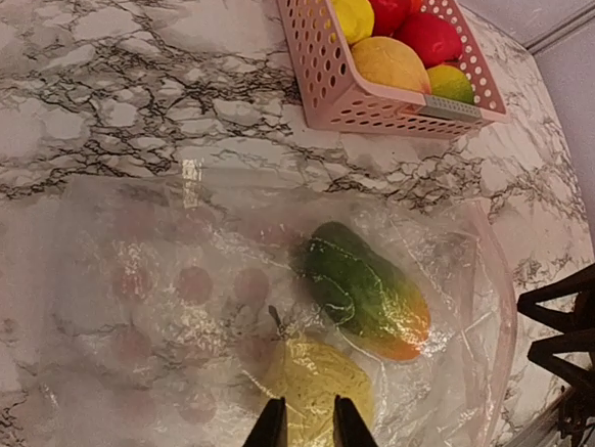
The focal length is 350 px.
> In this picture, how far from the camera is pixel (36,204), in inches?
7.3 inches
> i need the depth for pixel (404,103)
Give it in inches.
9.9 inches
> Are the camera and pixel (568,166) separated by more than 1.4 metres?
no
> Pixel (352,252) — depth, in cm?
22.8 centimetres
